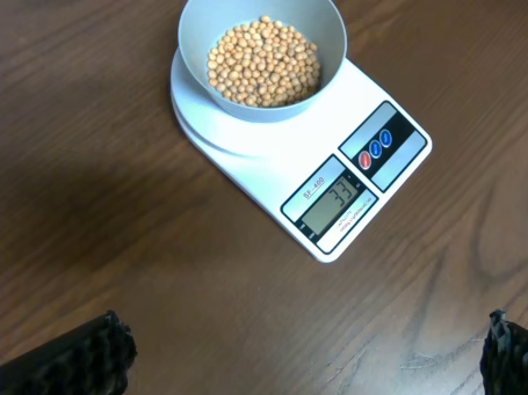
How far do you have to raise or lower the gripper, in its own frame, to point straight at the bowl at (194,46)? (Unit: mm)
58 up
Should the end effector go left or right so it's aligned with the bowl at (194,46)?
left
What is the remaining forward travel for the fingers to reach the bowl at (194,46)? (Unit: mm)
231
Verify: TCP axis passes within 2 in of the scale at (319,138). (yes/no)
yes
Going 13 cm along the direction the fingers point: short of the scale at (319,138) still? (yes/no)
yes
